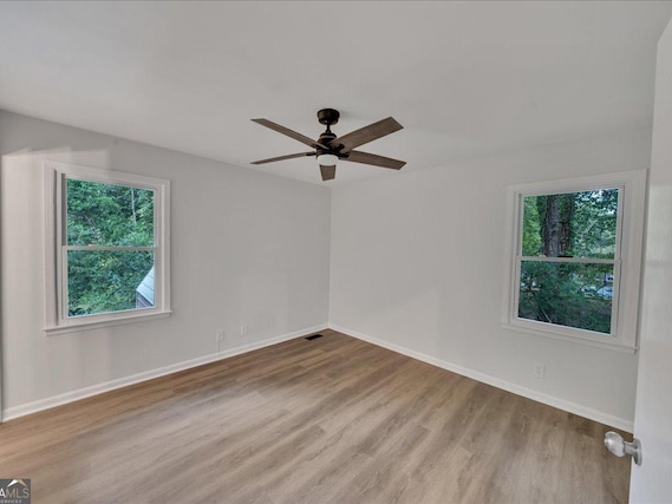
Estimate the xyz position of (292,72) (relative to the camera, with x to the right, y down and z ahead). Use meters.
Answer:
(-0.25, -1.02, 1.62)

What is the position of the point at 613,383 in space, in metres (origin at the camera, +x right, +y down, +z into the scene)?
(2.26, 1.07, 2.36)

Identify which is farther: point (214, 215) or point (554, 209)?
point (214, 215)

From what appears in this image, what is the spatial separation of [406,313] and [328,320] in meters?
1.51

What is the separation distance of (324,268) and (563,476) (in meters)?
3.46

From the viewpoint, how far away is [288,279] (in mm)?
4153

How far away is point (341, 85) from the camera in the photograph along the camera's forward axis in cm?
174

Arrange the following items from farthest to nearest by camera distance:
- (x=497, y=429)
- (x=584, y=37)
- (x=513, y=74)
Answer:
(x=497, y=429), (x=513, y=74), (x=584, y=37)

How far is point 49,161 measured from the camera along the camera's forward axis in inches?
91.1

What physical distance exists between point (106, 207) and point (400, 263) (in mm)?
3267

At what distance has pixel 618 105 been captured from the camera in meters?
1.92

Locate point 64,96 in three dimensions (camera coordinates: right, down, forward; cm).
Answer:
(-184, -105, 192)

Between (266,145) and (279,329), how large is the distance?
98.5 inches

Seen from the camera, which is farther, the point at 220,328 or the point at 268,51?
the point at 220,328

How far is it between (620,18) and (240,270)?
3.60 m

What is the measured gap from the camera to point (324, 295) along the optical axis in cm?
469

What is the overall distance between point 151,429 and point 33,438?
0.76 meters

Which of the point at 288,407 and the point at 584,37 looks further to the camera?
the point at 288,407

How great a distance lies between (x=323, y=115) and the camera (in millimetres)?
2025

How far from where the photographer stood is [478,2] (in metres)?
1.16

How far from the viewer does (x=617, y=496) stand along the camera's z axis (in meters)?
1.71

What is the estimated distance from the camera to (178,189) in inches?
120

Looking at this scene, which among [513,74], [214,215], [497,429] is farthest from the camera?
[214,215]
